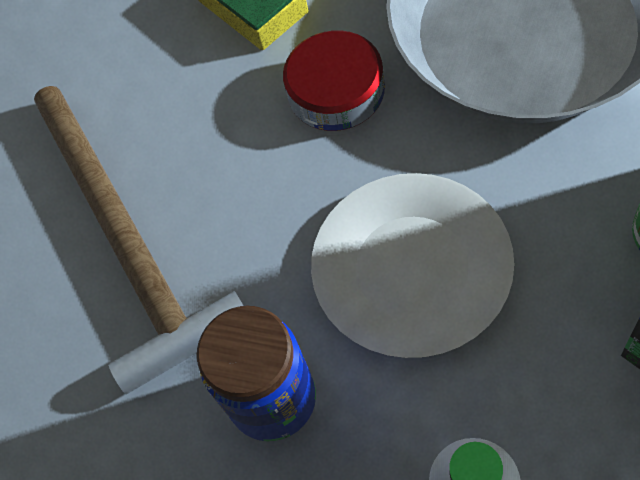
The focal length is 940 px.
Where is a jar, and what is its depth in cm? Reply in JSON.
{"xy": [256, 373], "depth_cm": 59.8}
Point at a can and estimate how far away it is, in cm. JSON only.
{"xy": [334, 80], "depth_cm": 78.3}
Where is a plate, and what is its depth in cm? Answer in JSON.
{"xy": [412, 265], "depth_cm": 73.5}
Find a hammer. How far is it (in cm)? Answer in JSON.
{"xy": [129, 255], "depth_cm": 74.6}
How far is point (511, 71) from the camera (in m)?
0.802
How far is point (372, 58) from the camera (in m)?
0.788
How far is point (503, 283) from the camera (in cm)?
70.9
